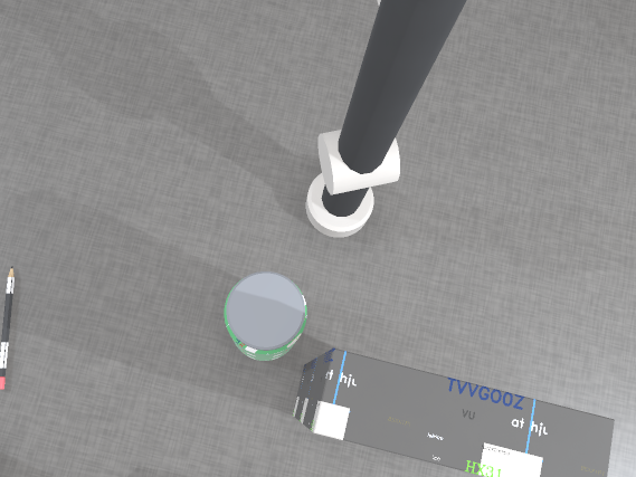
- Tell which is farther away: the box near 456,425 or the spot at pixel 211,87.
[1] the spot at pixel 211,87 [2] the box near 456,425
- [1]
- The pencil near 6,331 and the jar near 265,315: which is further from the camera?
[1] the jar [2] the pencil
- [2]
- How far does the spot at pixel 396,408 sit from the box near 456,425?
[1] 2.7 inches [2] 1.5 inches
- [2]
- does the camera sit more than 8 inches from the spot at pixel 396,408
[1] Yes [2] No
- [1]
